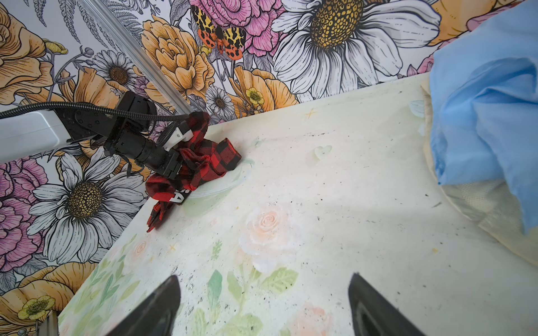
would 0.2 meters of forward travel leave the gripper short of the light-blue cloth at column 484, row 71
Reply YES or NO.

NO

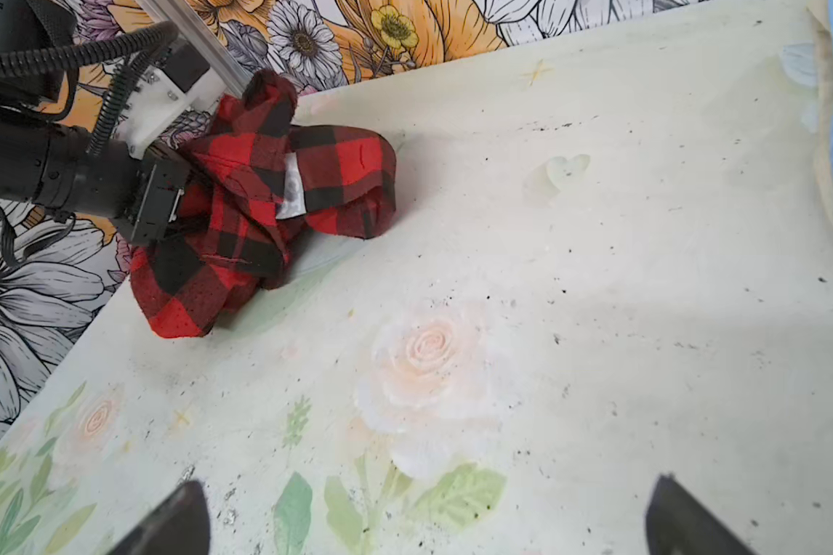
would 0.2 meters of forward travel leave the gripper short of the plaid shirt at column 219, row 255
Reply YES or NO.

YES

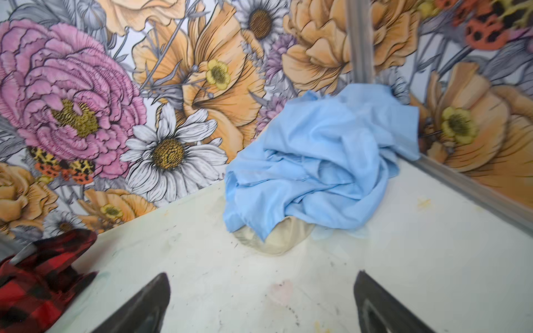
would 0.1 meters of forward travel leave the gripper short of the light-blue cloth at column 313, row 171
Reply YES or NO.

YES

